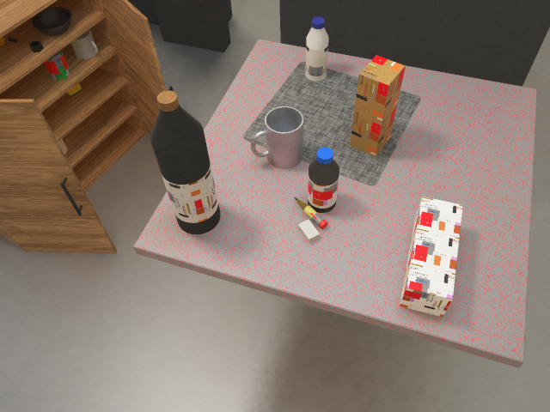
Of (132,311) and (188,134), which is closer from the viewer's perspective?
(188,134)

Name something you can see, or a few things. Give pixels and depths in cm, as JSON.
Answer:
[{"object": "bottle", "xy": [316, 51], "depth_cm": 116.5}]

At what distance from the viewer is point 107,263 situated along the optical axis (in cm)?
193.6

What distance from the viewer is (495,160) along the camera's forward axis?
3.485 feet

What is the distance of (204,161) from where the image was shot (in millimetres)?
838

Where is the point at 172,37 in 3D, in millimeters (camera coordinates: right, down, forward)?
(-572, -940, 2754)

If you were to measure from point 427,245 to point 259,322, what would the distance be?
1025 millimetres

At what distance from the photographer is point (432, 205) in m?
0.910

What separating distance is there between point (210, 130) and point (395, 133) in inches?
16.61

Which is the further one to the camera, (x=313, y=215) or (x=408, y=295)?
(x=313, y=215)

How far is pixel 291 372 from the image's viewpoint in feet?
5.438

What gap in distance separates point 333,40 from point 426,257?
2.985ft

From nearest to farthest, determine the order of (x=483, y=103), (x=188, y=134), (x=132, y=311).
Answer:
1. (x=188, y=134)
2. (x=483, y=103)
3. (x=132, y=311)

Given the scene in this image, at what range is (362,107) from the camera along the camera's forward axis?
0.997 m

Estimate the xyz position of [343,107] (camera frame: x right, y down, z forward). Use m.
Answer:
(0.162, -0.234, 1.174)

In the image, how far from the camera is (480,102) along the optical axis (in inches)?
46.12

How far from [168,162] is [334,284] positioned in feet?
1.199

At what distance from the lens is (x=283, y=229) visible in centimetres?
97.2
